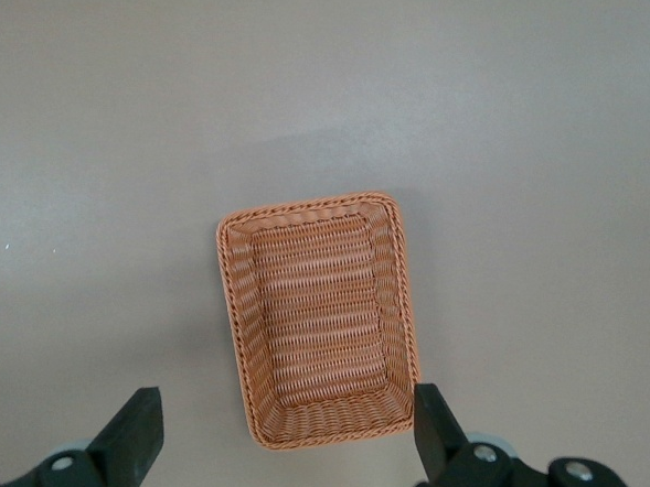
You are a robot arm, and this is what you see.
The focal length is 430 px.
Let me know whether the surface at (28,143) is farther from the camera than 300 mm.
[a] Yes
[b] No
[a]

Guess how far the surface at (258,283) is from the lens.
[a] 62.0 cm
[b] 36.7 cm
[a]

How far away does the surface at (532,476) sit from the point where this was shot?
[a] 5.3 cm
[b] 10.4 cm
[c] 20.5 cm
[b]

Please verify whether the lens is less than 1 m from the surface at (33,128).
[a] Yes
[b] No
[a]

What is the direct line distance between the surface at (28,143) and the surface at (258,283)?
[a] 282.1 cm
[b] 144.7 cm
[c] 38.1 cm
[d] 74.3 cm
[c]

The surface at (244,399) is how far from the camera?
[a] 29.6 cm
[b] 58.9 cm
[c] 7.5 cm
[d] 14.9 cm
[b]

